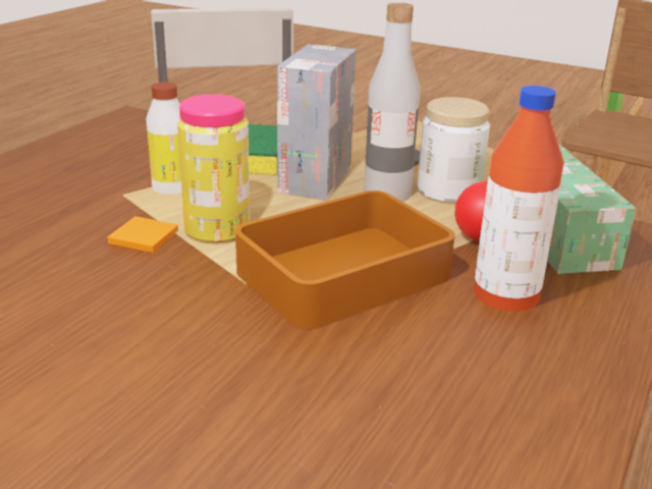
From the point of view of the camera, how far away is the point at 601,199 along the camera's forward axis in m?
0.808

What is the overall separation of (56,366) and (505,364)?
38.2 cm

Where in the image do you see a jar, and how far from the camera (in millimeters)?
[452, 148], 922 millimeters

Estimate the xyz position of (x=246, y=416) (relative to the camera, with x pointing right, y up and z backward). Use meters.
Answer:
(-0.062, -0.133, -0.607)

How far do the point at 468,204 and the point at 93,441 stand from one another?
1.512 ft

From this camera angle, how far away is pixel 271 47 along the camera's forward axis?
2399 millimetres

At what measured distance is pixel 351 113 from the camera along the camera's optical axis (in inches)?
39.75

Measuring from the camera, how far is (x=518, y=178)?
2.260 feet

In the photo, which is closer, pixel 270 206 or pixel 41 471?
pixel 41 471

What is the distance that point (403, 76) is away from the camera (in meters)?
0.892

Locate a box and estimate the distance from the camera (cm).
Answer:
(315, 120), 91.7 cm

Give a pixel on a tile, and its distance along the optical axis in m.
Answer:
(143,233), 0.854 m

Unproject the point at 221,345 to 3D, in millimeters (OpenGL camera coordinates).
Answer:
(-92, -89, -688)

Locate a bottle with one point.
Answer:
[164, 139]

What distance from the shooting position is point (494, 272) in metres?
0.739

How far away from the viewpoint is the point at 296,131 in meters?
0.930

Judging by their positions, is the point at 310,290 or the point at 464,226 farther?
the point at 464,226

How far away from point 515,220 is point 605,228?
0.146 m

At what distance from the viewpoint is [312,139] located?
0.928 metres

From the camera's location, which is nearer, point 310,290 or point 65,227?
point 310,290

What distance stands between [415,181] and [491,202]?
1.001ft
